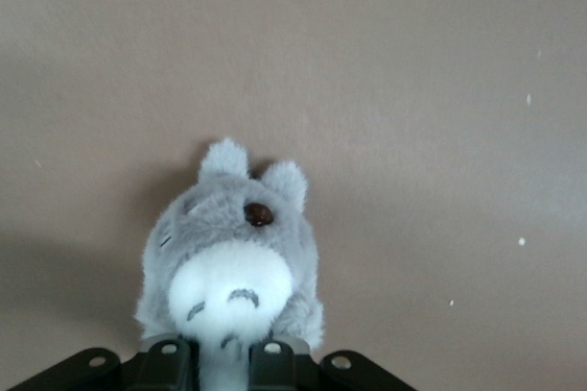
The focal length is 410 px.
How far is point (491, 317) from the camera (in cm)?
24.7
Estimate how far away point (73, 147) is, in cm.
16.6
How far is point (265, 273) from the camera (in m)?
0.131
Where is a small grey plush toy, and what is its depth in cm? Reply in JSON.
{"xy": [230, 254], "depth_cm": 13.1}
